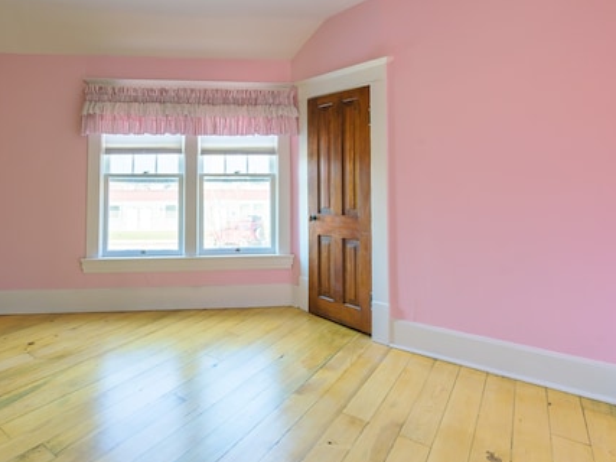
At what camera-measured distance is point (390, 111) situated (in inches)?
111

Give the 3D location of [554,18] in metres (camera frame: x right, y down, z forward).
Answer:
(1.31, -1.16, 2.34)

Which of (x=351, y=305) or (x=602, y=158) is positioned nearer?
(x=602, y=158)

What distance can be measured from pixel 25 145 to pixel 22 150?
0.06 m

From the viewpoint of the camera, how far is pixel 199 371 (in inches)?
84.4

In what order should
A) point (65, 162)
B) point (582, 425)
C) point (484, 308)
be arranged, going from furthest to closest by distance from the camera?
point (65, 162)
point (484, 308)
point (582, 425)

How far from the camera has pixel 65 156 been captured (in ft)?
9.95

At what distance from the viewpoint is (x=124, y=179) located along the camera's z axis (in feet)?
10.6

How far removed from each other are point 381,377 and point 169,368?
1.25 m

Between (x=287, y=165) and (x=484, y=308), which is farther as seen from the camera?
(x=287, y=165)

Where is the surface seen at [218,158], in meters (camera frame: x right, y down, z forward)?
(-0.86, -0.68, 3.46)

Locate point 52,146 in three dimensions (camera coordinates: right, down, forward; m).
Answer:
(-2.25, -0.74, 3.00)

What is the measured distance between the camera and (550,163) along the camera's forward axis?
7.70ft

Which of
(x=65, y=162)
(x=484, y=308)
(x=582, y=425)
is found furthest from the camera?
(x=65, y=162)

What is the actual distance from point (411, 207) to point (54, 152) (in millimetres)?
2977

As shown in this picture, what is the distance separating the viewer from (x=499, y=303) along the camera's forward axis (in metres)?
2.48

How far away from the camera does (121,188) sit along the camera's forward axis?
10.6 feet

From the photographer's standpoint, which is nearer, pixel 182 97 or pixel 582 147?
pixel 582 147

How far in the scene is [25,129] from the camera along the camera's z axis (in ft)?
9.61

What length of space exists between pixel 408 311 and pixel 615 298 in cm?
104

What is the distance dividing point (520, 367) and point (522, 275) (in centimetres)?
53

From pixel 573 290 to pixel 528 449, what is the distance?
986 mm

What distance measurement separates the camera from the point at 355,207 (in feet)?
9.91
